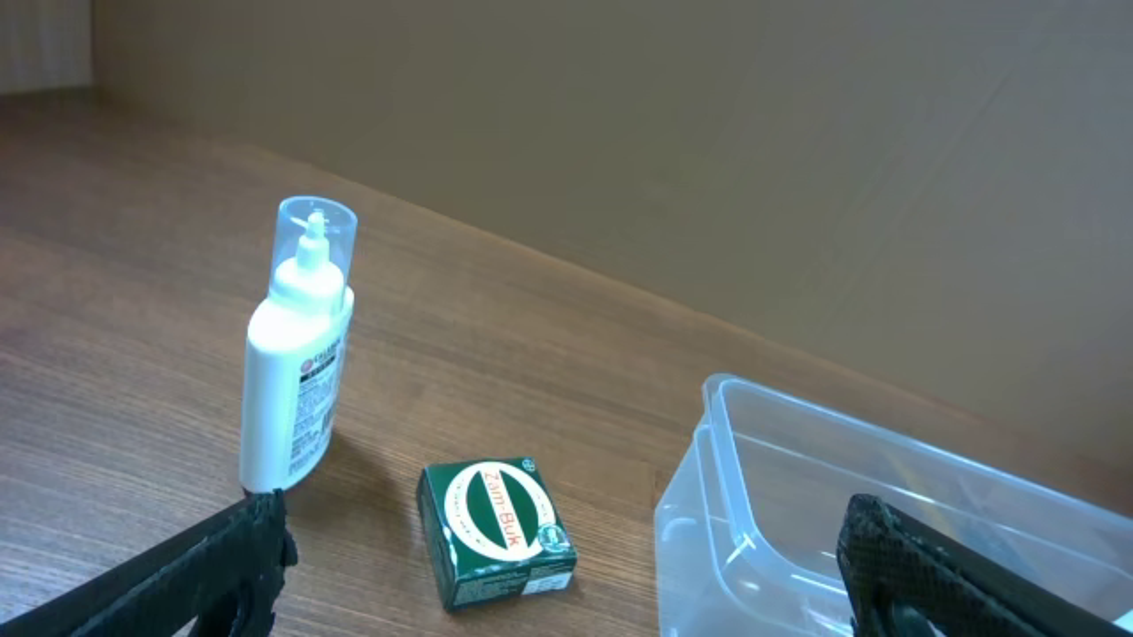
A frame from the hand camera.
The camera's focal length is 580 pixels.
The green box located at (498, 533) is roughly 6.4cm across.
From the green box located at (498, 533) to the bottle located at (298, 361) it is 11.7cm.
